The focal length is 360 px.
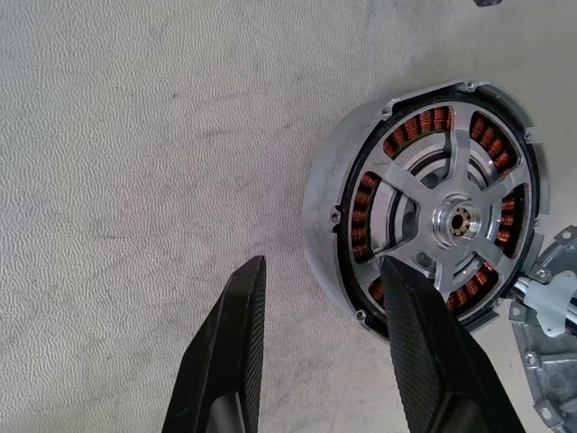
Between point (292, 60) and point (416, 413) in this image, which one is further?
point (292, 60)

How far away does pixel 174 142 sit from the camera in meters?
0.118

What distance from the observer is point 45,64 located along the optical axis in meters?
0.102

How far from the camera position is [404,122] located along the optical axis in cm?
11.1

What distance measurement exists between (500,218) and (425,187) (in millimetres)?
37

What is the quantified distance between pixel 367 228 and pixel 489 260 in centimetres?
5.1

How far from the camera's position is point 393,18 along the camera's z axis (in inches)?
5.58

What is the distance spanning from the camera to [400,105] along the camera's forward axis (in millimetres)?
114

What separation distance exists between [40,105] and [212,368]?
9.3 cm

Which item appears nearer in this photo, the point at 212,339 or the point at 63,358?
the point at 212,339

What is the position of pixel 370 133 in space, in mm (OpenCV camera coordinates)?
(26, -26, 110)

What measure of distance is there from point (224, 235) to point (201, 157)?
2.9cm

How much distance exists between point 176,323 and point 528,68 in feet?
0.651

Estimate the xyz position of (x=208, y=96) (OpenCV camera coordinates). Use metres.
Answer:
(-0.026, -0.041, 0.120)

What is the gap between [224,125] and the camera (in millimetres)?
123

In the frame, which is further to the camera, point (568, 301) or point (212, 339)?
point (568, 301)

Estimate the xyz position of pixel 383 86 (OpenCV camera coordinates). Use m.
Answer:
(0.040, -0.053, 0.142)

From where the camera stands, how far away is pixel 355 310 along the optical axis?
0.116 m

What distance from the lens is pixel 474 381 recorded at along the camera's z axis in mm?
62

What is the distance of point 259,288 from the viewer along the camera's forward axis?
0.282 feet

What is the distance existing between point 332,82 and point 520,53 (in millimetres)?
104
